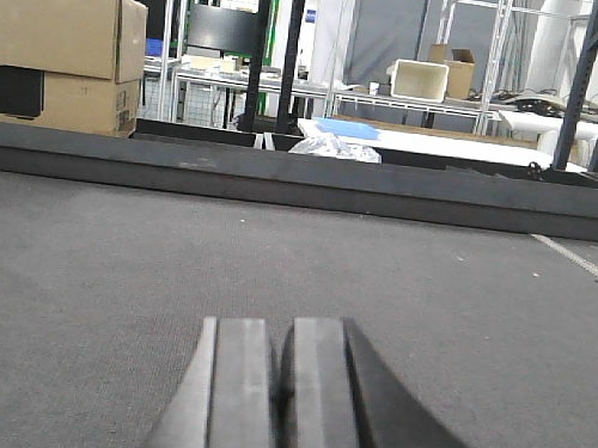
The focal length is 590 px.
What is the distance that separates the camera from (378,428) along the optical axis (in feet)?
0.28

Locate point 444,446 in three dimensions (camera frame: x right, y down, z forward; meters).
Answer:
(0.019, 0.030, 0.081)

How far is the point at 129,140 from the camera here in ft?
2.89

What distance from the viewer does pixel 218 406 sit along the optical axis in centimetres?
9.0

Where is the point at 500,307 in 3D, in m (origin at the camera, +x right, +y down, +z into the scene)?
(0.215, 0.089, 0.650)

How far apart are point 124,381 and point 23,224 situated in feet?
1.13

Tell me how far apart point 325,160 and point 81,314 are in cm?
49.6

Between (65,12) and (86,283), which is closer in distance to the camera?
(86,283)

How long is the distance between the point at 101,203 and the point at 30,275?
0.813 ft

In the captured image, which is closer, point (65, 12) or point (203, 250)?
point (203, 250)

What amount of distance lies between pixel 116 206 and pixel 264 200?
0.23 m

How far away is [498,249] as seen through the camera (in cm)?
85.2

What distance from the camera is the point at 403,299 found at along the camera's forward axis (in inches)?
25.00

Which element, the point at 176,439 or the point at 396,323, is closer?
the point at 176,439

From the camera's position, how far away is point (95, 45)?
85.7cm

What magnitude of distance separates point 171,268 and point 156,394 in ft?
0.75

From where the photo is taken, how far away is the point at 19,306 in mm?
496

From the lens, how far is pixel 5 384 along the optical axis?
0.39 meters

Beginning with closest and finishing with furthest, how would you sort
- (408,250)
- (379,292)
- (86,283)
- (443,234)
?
(86,283), (379,292), (408,250), (443,234)

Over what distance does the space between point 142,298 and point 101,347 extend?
0.09 metres

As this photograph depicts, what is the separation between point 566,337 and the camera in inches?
23.64

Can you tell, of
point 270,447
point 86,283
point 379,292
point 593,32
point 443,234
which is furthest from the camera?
point 593,32

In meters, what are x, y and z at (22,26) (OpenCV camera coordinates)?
(-0.399, -0.285, 0.835)
